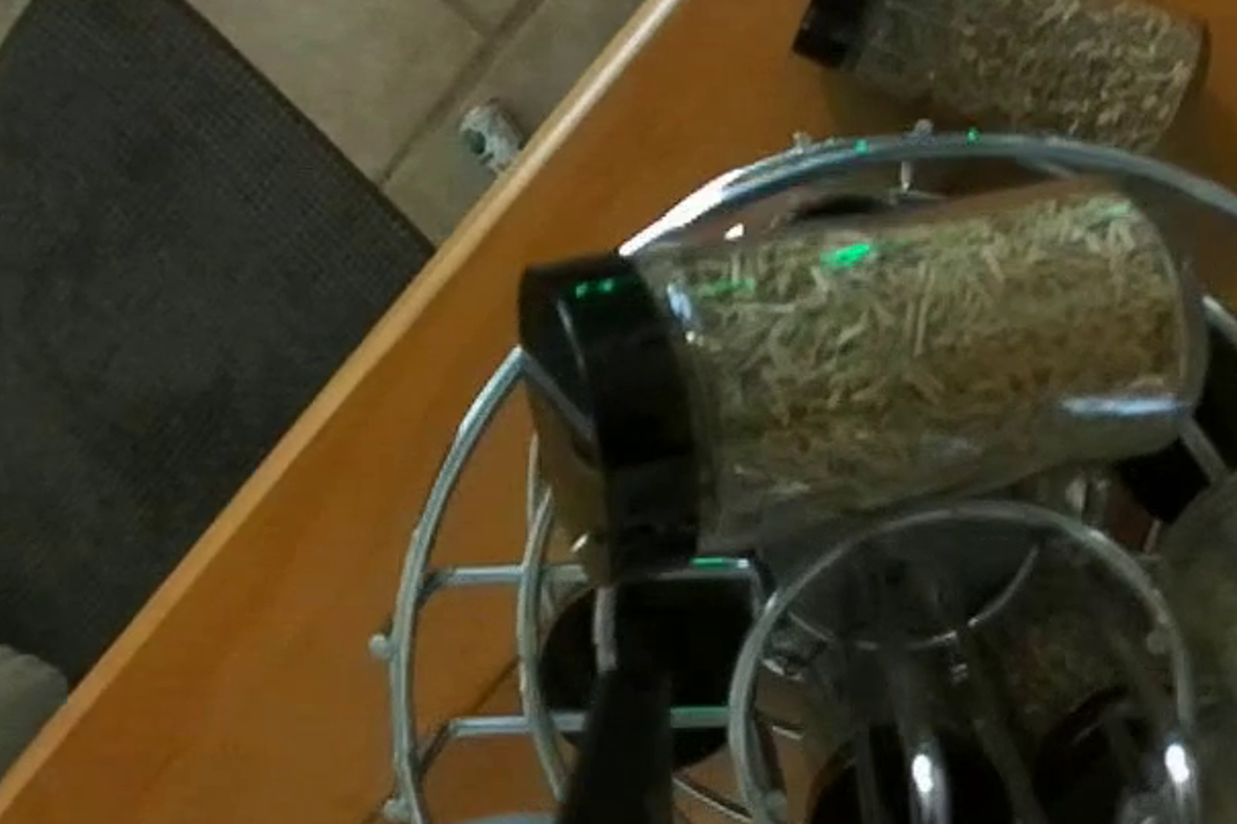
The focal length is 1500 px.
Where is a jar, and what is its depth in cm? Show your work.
Pixel: (837, 367)
Edges: (841, 216), (893, 504)
Apparent span = √((893 - 841)² + (504 - 216)²) = 293 px
Physical span ≈ 4.0 cm
Depth = focal length × physical span / apparent span = 1500 × 4.0 / 293 = 20.5 cm
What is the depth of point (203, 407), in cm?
127.5
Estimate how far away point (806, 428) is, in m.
0.20
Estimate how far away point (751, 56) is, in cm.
37.1
